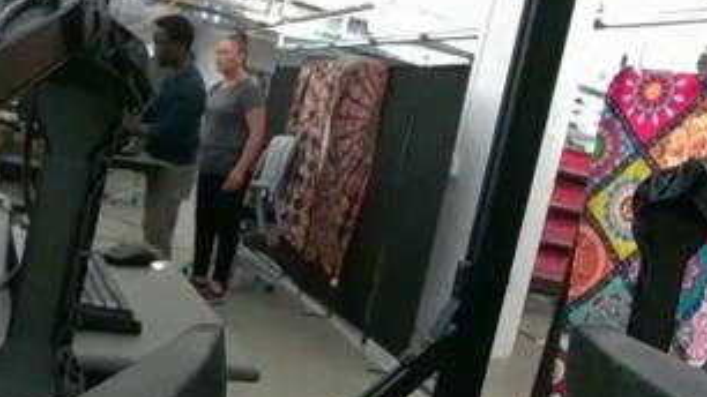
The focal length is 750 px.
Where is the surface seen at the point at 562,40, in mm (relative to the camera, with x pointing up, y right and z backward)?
(135, 179, -652)

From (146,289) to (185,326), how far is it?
178mm

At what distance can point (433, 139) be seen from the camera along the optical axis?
13.033 ft

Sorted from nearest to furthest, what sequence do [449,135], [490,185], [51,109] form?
[51,109], [490,185], [449,135]

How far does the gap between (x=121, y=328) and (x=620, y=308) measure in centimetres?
219.0

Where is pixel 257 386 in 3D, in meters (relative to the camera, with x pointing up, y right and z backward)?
(-0.828, -0.423, -3.254)

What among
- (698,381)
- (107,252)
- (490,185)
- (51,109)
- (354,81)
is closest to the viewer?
(698,381)

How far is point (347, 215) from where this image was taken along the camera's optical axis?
4.46 meters

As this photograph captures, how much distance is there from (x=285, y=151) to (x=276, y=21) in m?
0.87

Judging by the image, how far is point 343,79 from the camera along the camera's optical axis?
4734mm

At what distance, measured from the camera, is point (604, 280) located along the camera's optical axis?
281.6 centimetres

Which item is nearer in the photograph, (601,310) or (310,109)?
(601,310)

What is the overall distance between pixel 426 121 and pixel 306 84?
1337 millimetres

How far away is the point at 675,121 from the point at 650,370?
9.151 ft

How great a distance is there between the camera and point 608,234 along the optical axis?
283.3 cm

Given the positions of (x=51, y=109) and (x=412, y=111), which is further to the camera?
(x=412, y=111)

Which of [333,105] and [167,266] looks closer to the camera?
[167,266]

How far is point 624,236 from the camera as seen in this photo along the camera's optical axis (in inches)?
108.68

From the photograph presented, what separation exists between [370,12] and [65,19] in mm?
4750

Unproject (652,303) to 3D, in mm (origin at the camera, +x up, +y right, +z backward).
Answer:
(-107, 303, -763)

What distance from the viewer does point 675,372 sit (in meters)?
0.09

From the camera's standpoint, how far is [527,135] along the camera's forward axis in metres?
0.66

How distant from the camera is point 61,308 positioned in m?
0.54
